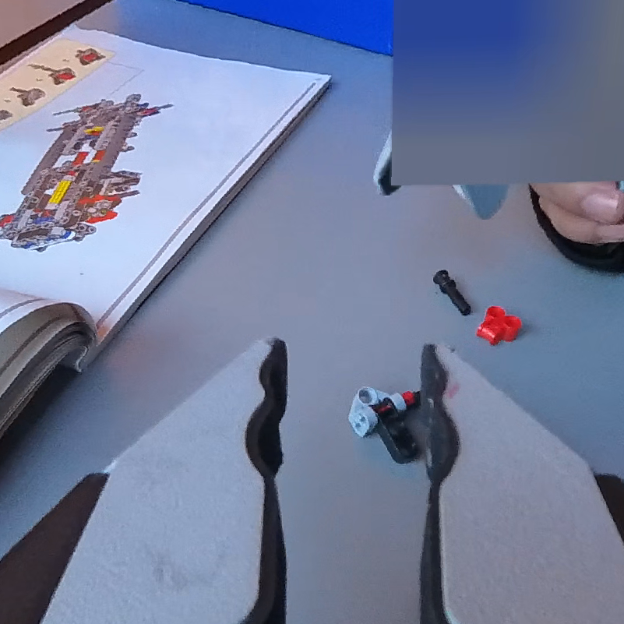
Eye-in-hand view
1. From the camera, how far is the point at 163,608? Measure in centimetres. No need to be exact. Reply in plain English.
From the look of it, the point at 163,608 is 7 centimeters from the camera.
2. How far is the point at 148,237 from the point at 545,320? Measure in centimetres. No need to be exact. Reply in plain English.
The distance from the point at 148,237 to the point at 545,320 is 18 centimeters.
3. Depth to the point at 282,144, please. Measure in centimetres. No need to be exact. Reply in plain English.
The range from the camera to the point at 282,144 is 38 centimeters.
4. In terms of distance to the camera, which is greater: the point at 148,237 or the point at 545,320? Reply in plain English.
Comparing how far the point at 148,237 and the point at 545,320 are from the camera, the farther is the point at 148,237.
